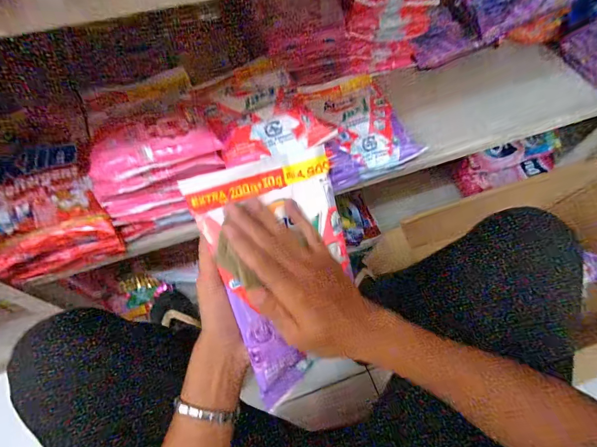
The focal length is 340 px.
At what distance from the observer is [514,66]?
2.563 feet

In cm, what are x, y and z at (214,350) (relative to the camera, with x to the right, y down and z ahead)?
(-7.6, 11.5, 29.8)

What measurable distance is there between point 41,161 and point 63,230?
10.8 cm

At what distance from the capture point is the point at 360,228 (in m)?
0.787

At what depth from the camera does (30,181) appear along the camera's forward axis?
1.466ft

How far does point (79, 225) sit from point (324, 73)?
1.573 feet

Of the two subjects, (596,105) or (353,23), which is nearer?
(353,23)

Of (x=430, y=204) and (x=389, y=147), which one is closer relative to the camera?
(x=389, y=147)

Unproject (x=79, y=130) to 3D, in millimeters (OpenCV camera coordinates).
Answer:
(-315, -132, 487)

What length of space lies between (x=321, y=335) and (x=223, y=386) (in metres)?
0.103

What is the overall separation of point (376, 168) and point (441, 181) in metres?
0.480

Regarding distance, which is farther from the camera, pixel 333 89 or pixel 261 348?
pixel 333 89

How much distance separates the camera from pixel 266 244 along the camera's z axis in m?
0.302

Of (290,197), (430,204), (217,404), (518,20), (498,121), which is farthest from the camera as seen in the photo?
(430,204)

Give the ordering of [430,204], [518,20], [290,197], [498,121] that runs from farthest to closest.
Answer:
[430,204], [498,121], [518,20], [290,197]

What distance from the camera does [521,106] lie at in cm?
82.1

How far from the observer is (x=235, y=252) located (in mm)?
295

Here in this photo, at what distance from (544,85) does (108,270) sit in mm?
1062

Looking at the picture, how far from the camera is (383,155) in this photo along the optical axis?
1.840 ft

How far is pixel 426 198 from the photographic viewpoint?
38.61 inches

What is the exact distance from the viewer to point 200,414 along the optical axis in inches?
11.38

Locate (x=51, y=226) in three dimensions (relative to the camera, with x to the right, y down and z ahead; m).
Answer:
(-0.317, 0.004, 0.425)

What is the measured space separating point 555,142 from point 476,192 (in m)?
0.226
